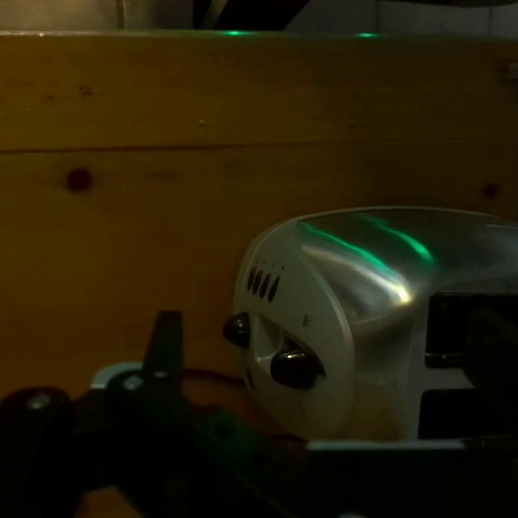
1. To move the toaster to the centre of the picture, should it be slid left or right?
Left
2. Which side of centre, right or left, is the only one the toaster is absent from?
Left
